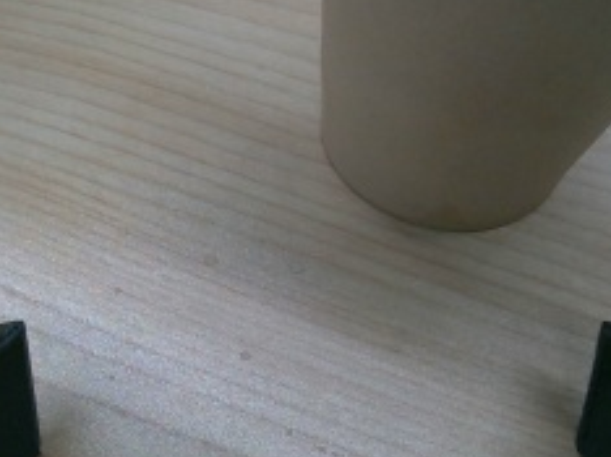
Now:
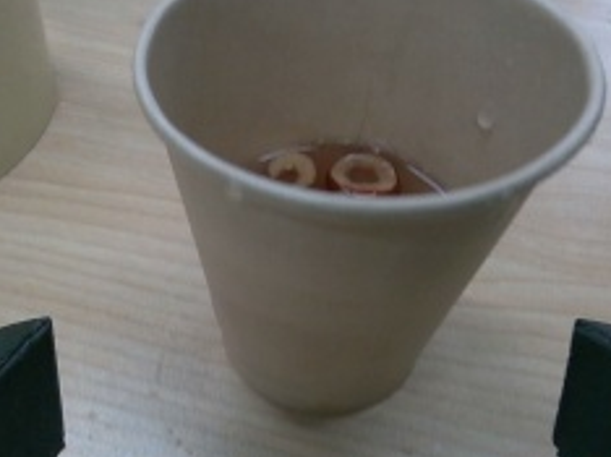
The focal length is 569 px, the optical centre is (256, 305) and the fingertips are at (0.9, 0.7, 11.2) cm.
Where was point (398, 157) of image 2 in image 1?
out of view
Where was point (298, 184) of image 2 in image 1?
out of view
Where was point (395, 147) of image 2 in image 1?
out of view
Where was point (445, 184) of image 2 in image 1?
out of view
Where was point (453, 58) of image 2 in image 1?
out of view
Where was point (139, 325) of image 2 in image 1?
[223, 111]
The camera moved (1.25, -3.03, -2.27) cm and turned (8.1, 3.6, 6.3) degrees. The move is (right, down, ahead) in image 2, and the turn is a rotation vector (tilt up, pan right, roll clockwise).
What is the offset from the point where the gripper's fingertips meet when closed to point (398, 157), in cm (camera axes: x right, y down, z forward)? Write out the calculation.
In image 1: out of view, so can't triangulate
Depth ≈ 14.6 cm
Right of the camera = (x - centre x) × depth / focal length = (398 - 256) × 14.6 / 569 = 3.6 cm
Down from the camera = (y - centre y) × depth / focal length = (157 - 305) × 14.6 / 569 = -3.8 cm
Offset = (right, down, depth) - fingertips = (3.6, -3.8, 14.6) - (0.9, 0.7, 11.2) = (2.7, -4.5, 3.4) cm
Between the fingers? no
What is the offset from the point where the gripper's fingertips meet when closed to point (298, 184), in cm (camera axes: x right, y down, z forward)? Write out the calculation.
In image 1: out of view, so can't triangulate
Depth ≈ 14.2 cm
Right of the camera = (x - centre x) × depth / focal length = (298 - 256) × 14.2 / 569 = 1.0 cm
Down from the camera = (y - centre y) × depth / focal length = (184 - 305) × 14.2 / 569 = -3.0 cm
Offset = (right, down, depth) - fingertips = (1.0, -3.0, 14.2) - (0.9, 0.7, 11.2) = (0.1, -3.7, 3.0) cm
Between the fingers? no
